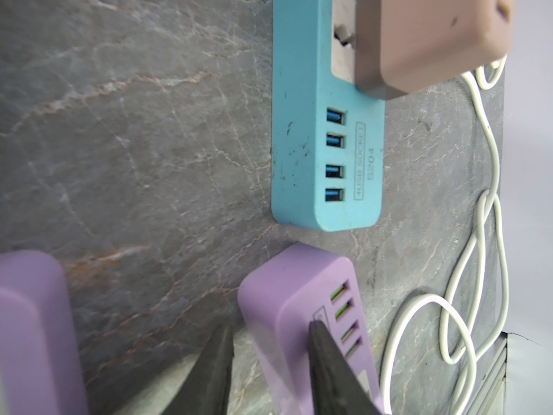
Prompt: What's the distance to point (x=200, y=219) from the camera position? (in centimetres) Leave out the unit.
Response: 9.9

Prompt: depth of point (x=422, y=98)
(in centimetres) Leave out the unit.
Response: 21.1

Prompt: is point (x=185, y=140) more distant from the lens than point (x=428, y=398)
Response: No

Prompt: Is the gap between the camera and point (x=536, y=62) smaller than 60 centimetres?
Response: Yes

Prompt: Find the real distance, not the image one, between point (x=422, y=98) and point (x=297, y=18). (in centimetres) Leave out the unit.
Response: 16.4

Prompt: What distance is there between point (x=428, y=398) and point (x=536, y=62)? (in centimetres) Leave out the unit.
Response: 46.6

Prompt: What's the length of the vector from point (x=286, y=73) to point (x=185, y=140)? (in centimetres) Leave out the unit.
Response: 5.4

